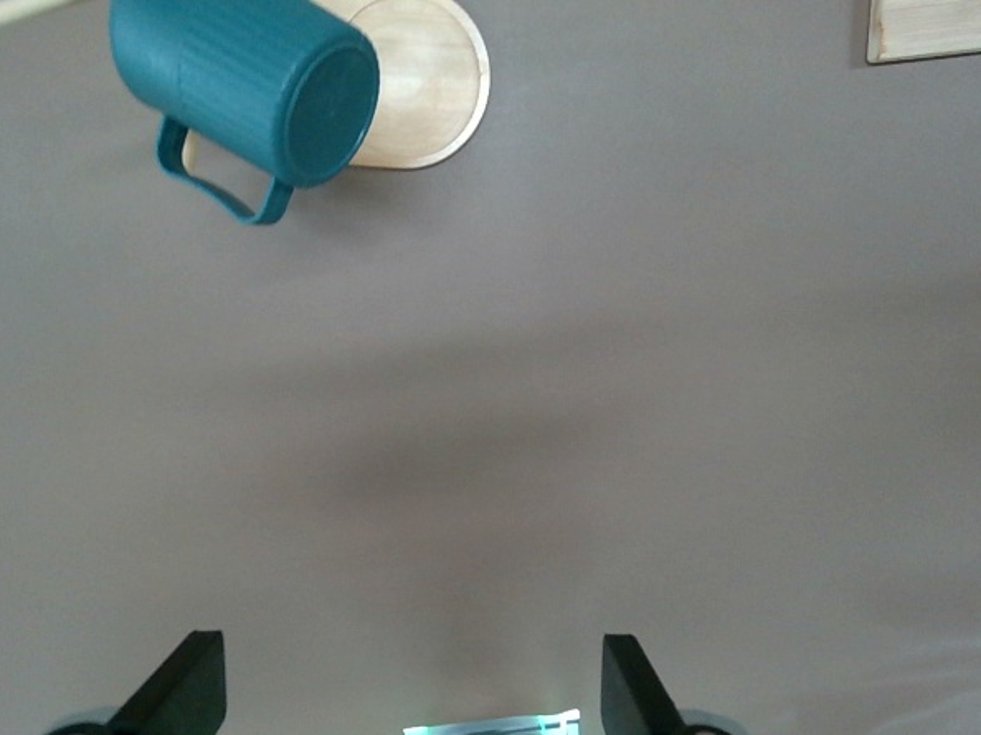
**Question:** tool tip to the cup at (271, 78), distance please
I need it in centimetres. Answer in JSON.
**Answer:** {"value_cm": 22.8}

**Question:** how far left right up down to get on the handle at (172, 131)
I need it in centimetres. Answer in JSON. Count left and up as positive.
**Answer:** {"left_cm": 13.7, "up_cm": 18.7}

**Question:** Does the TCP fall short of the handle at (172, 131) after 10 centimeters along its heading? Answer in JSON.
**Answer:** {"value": true}

